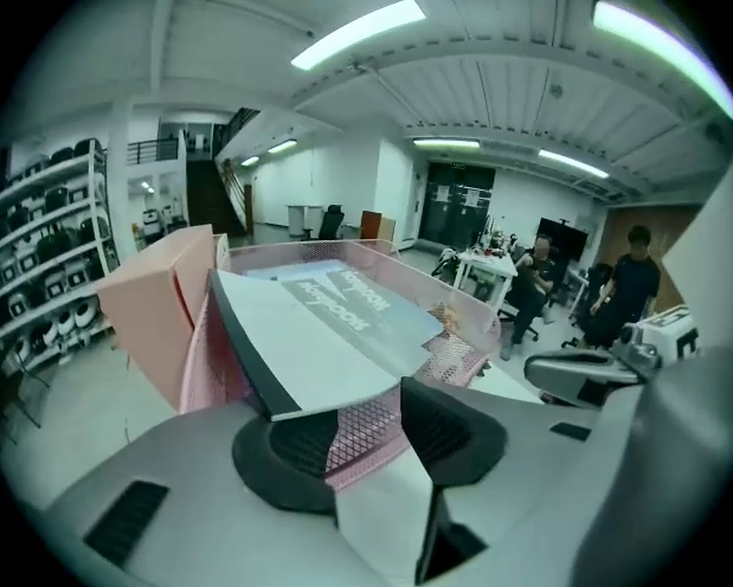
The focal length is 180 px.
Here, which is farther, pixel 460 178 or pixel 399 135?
pixel 460 178

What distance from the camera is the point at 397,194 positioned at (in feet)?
11.65

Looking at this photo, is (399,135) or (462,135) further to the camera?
(399,135)

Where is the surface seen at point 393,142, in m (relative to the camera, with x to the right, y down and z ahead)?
(0.521, -2.926, 2.821)

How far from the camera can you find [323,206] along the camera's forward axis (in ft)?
12.11

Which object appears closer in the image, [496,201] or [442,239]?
[496,201]

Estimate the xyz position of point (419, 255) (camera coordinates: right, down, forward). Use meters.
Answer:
(1.331, -0.963, 4.305)

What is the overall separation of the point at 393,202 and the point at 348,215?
101.6cm

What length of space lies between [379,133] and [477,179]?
285.0 centimetres

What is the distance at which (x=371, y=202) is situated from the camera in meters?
3.11

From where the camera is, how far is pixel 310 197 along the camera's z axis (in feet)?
12.45

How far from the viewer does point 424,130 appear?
2.63 m

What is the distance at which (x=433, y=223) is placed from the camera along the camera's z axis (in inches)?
184.76

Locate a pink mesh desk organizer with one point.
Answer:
[462, 360]

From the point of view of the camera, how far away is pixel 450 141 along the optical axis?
2.25m

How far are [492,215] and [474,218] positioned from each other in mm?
463

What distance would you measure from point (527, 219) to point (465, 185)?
5.858ft

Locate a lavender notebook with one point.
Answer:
(345, 301)

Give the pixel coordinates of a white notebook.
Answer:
(309, 346)

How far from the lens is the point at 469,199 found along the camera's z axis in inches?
155.95
